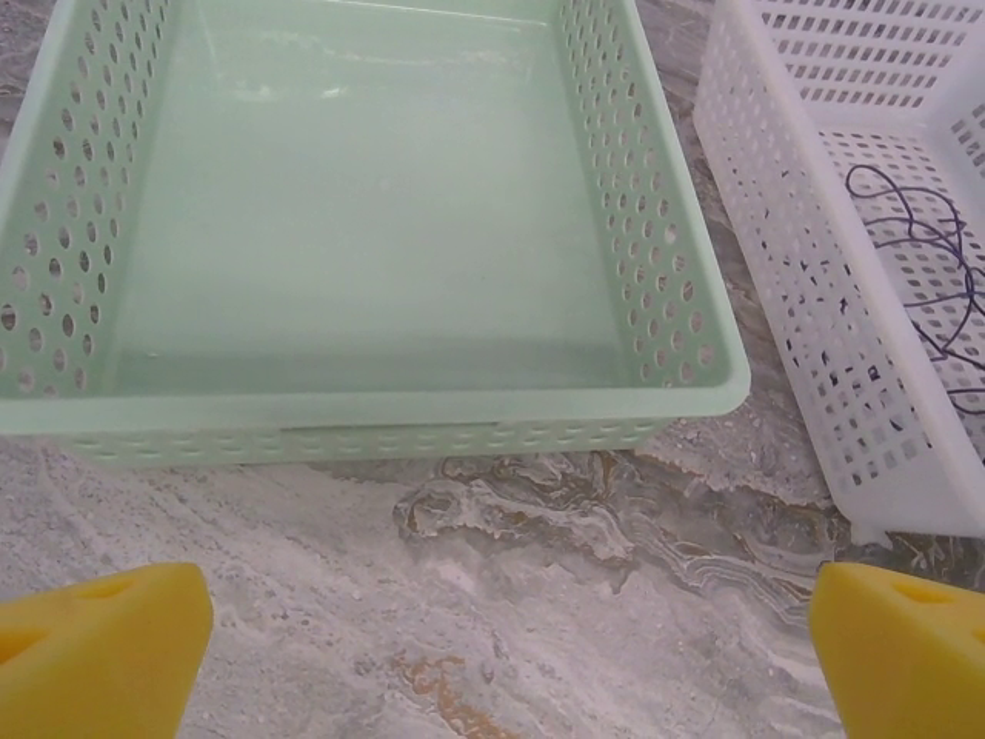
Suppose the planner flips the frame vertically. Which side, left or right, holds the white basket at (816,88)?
right
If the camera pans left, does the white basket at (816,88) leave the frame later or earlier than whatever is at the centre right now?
earlier
